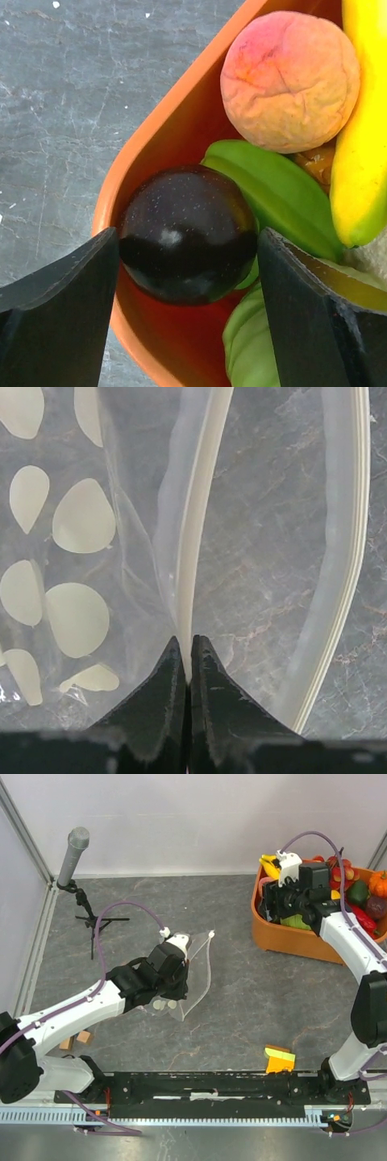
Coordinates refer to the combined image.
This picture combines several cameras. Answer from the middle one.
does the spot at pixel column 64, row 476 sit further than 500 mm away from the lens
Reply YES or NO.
NO
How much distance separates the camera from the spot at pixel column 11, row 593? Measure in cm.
24.0 cm
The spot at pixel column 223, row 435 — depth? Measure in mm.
249 mm
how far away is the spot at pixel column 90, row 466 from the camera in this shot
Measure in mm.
239 mm
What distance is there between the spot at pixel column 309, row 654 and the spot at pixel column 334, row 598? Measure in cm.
3.7 cm
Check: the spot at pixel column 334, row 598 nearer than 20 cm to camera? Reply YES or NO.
NO
